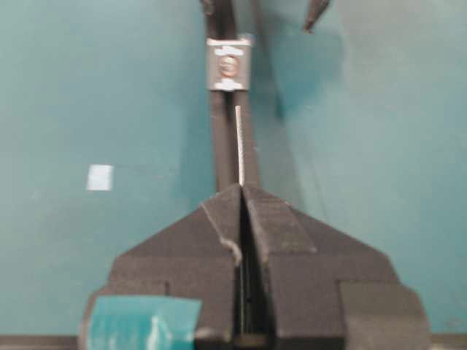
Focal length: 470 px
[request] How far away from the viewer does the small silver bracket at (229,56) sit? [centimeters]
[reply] about 23.0 centimeters
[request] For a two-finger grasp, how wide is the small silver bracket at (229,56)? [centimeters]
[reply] about 2.1 centimeters
